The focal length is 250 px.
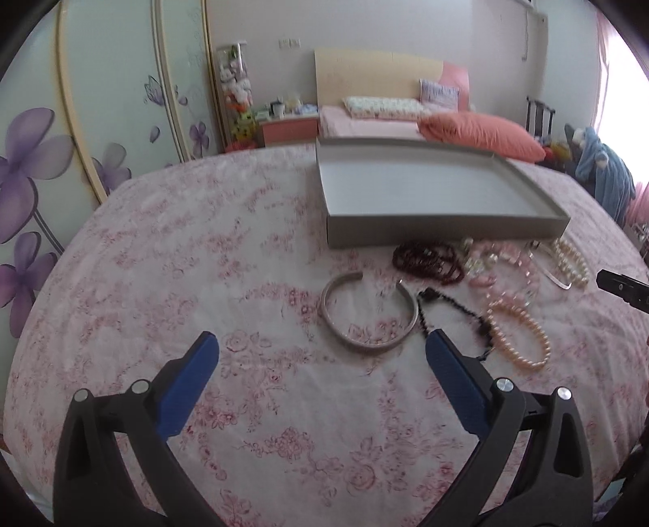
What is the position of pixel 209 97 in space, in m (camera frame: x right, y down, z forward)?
(-0.931, -1.363, 1.538)

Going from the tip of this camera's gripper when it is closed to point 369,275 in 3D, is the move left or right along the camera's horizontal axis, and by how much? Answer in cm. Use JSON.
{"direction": "right", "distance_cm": 3.6}

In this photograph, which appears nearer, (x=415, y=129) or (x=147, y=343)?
(x=147, y=343)

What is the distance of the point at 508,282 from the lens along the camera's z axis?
7.08 inches

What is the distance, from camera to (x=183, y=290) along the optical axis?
0.186m

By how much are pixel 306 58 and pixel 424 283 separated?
222.2 cm

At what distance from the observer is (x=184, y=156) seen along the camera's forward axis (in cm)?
126.6

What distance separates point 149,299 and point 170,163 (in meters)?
1.340

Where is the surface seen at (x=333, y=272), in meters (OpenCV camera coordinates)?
(0.008, 0.006, 0.196)

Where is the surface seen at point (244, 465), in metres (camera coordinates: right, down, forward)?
(-0.044, 0.110, 0.099)

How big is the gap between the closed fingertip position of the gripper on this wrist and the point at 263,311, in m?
0.059

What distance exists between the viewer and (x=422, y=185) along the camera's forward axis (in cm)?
29.0

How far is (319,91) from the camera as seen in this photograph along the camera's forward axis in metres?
1.722

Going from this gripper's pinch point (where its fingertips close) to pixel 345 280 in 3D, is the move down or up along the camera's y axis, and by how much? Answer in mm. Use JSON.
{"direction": "up", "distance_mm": 23}

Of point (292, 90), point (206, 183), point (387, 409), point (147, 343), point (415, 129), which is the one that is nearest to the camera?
point (387, 409)

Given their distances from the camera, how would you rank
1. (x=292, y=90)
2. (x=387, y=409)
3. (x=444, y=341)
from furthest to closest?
(x=292, y=90) → (x=387, y=409) → (x=444, y=341)

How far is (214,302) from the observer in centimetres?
17.8

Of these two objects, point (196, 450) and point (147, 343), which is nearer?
point (196, 450)

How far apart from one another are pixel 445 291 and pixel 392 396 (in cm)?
9.4

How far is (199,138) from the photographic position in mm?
1455

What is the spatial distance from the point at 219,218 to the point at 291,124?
1757mm

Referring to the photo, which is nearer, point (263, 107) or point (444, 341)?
point (444, 341)

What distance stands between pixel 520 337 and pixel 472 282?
63 millimetres

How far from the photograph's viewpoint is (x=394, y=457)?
101 millimetres

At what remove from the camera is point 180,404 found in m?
0.065

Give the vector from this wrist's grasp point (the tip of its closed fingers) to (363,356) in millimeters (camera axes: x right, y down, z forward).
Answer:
(25, 22, 16)

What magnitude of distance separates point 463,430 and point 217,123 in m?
2.359
